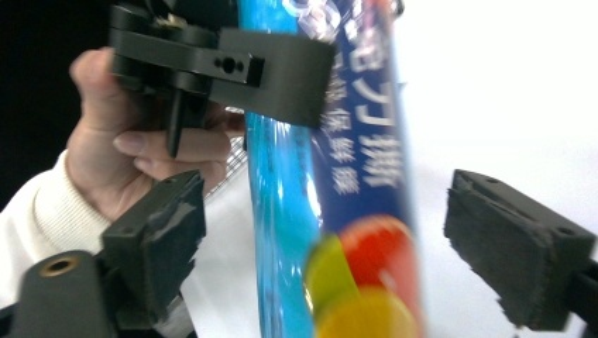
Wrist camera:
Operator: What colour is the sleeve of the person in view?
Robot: White or cream.
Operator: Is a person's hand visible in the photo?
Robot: Yes, on the left.
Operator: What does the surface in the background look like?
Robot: It is a plain, smooth white surface.
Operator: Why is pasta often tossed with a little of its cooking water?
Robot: The starch helps the sauce cling.
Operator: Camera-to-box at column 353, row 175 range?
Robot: Close to 10.2 centimeters.
